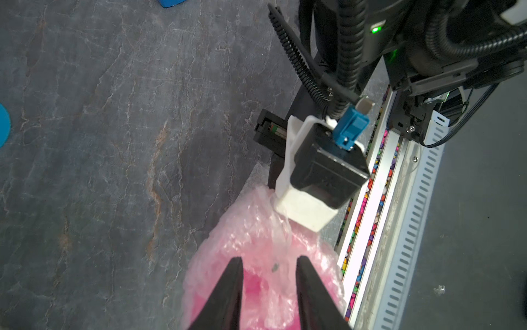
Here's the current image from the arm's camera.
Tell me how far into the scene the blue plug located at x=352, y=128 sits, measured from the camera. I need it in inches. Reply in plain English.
Around 3.5 inches.

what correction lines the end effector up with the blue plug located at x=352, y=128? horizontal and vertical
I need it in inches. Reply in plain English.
1.7 inches right and 2.4 inches up should do it.

